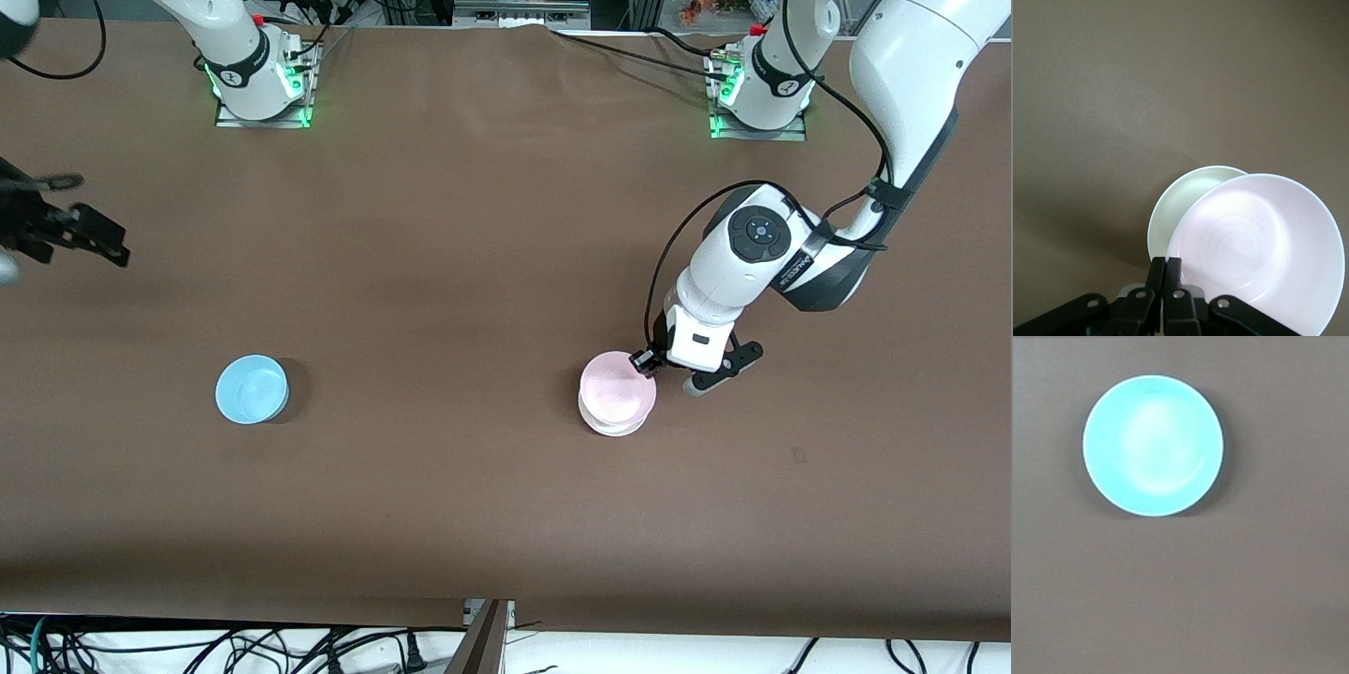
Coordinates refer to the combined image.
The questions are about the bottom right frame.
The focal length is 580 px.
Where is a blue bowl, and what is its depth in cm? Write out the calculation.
Location: (1152, 446)
Endpoints: (1082, 446), (1224, 446)
Size in the image = 1224 - 1082 = 142 px
Real size ≈ 12.3 cm
Distance from the camera = focal length × real size / size in the image = 580 × 12.3 / 142 = 50.2 cm
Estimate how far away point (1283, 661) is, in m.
0.56
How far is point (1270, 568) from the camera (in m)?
0.55
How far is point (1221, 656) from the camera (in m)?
0.56
